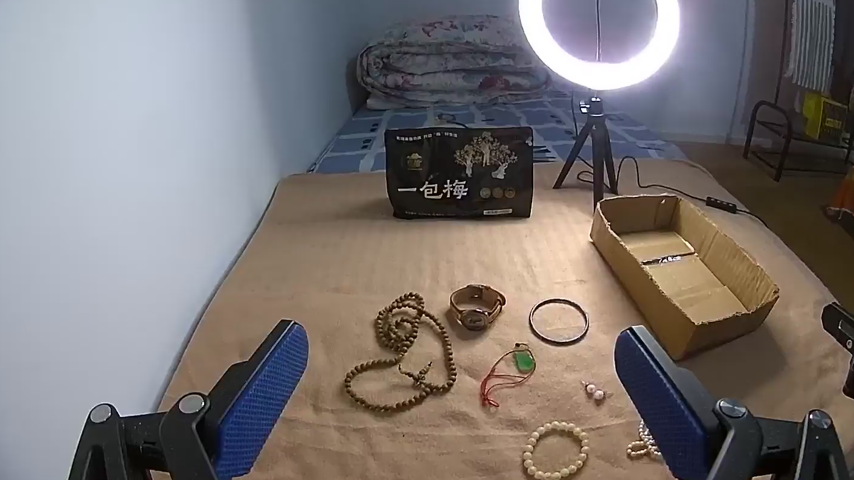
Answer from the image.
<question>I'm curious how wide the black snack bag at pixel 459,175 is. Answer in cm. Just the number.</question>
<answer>14.7</answer>
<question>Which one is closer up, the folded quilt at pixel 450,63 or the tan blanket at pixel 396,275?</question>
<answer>tan blanket</answer>
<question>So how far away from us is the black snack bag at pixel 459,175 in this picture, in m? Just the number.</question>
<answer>0.595</answer>
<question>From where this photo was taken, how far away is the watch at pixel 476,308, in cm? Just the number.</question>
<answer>43.9</answer>
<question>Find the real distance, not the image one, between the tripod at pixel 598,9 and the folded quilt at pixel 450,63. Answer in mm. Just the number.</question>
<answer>839</answer>
